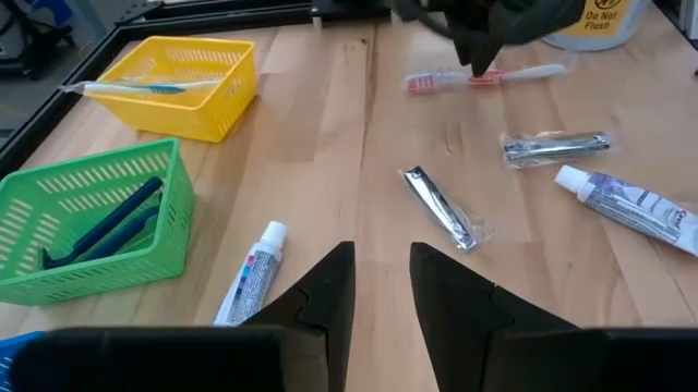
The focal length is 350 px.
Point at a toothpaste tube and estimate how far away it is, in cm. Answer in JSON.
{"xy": [636, 207], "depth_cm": 24.2}
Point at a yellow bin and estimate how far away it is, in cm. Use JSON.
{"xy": [197, 113], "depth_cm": 32.8}
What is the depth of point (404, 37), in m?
0.444
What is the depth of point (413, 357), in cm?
22.1
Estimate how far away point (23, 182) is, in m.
0.297
